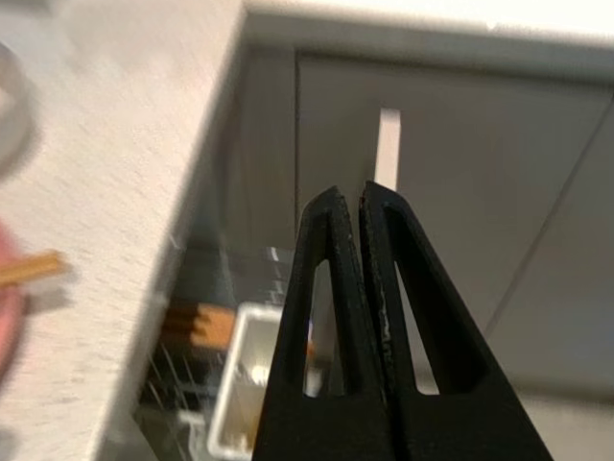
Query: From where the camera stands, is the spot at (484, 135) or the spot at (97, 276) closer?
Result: the spot at (97, 276)
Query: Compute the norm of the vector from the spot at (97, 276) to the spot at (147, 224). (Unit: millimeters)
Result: around 52 millimeters
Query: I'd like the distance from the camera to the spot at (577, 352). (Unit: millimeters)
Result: around 992 millimeters
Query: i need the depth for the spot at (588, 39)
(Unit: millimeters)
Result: around 571 millimeters
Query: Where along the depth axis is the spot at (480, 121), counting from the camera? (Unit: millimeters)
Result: around 654 millimeters
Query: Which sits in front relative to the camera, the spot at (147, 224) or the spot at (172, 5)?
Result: the spot at (147, 224)
